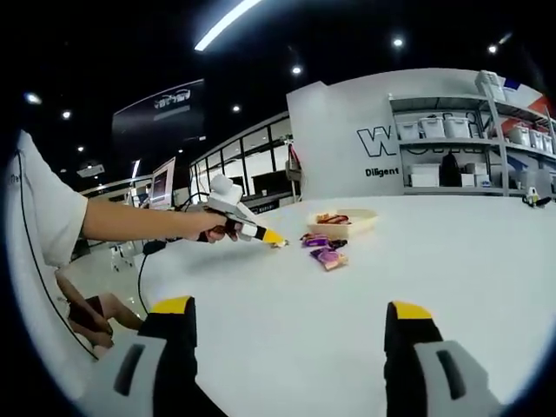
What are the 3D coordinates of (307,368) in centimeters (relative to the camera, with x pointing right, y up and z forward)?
(1.6, -11.9, 10.9)

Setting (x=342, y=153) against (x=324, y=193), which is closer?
(x=342, y=153)

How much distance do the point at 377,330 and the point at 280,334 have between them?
0.095 meters

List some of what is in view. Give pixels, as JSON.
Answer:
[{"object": "container", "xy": [343, 222]}]

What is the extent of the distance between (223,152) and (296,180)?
287.4 cm

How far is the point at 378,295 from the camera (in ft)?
0.606

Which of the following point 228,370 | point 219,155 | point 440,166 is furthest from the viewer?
point 219,155

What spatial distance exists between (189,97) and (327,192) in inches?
96.43

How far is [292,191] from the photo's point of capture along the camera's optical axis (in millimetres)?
2830

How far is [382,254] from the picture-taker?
285mm

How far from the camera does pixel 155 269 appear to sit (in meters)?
0.351

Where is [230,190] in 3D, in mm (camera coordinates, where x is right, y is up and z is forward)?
(-118, 59, 360)

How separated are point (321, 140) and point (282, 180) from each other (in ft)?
3.014

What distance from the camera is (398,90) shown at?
5.873 ft

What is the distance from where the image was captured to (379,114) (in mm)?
2091

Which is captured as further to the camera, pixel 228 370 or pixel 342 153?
pixel 342 153

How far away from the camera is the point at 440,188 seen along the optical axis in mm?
1469

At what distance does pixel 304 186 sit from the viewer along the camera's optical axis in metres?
3.005
